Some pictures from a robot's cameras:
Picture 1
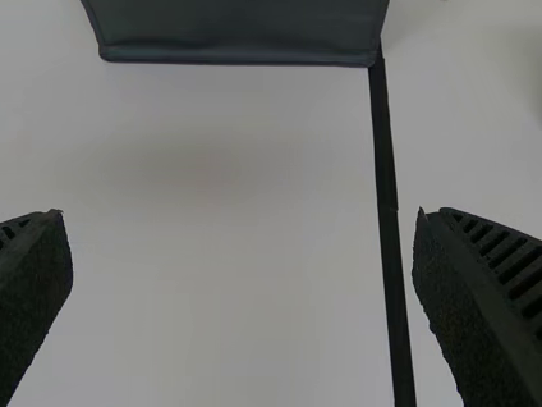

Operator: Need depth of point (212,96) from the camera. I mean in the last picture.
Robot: 0.519 m
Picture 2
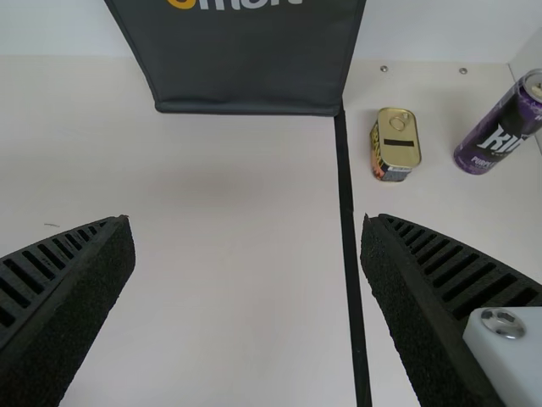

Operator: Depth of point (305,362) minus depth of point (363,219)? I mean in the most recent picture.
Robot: -0.077 m
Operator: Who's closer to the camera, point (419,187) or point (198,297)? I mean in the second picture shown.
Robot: point (198,297)
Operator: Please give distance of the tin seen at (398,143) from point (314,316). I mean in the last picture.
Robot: 0.261 m
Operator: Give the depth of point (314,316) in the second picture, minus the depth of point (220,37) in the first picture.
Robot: -0.100 m
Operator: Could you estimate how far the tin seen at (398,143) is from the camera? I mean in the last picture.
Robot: 0.463 m
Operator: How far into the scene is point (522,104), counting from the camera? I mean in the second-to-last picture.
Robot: 0.519 m
